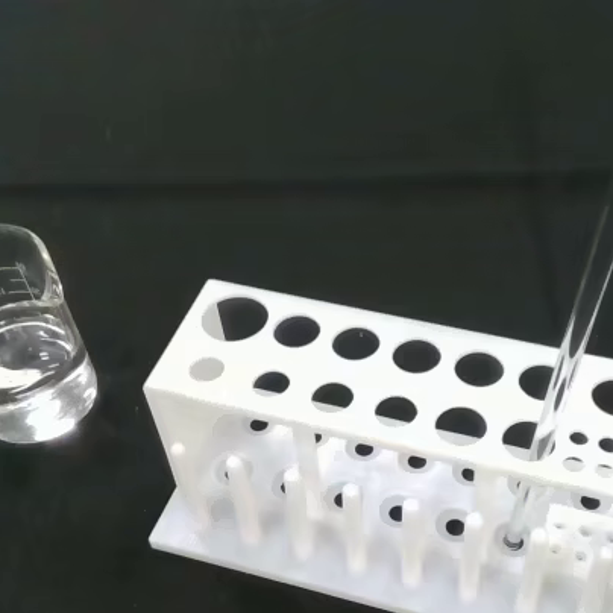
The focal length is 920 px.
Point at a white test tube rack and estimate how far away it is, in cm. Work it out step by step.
Location: (290, 492)
Edge pixels: (371, 604), (440, 327)
Span in the image = sqrt((440 - 371)^2 + (604 - 327)^2) = 285 px
Physical span ≈ 13.1 cm
Distance = focal length * physical span / span in the image = 920 * 13.1 / 285 = 42.3 cm
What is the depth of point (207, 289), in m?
0.445
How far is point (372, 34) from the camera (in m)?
0.756
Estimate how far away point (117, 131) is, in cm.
67.7
